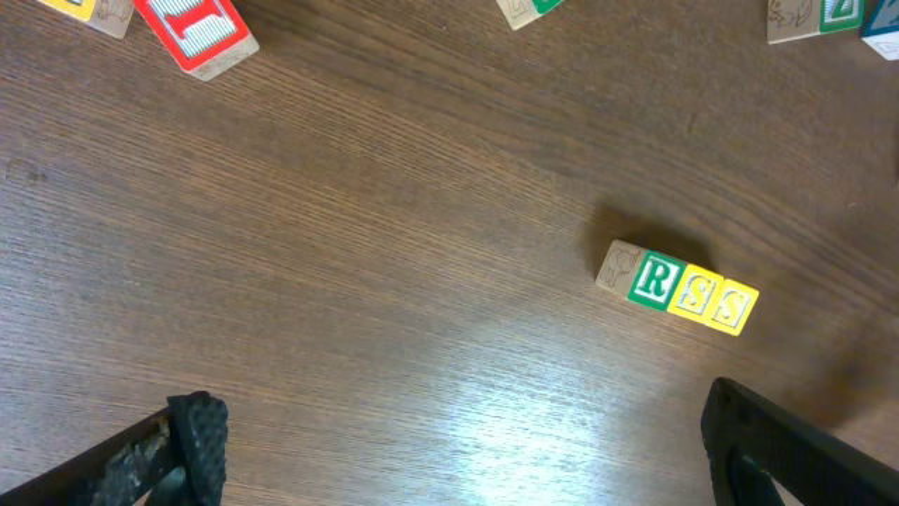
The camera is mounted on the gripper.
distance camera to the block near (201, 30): 171 millimetres
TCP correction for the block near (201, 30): 93 millimetres left, 73 millimetres up
